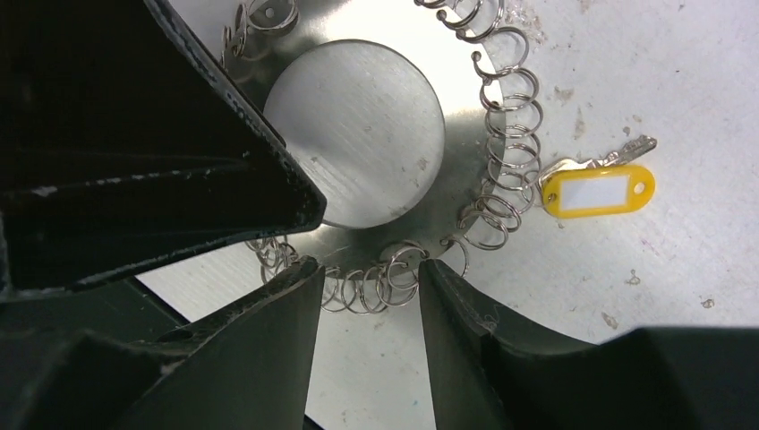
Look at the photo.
Prompt: How far apart are the fingertips and the thin yellow-orange key?
Response: approximately 11.4 cm

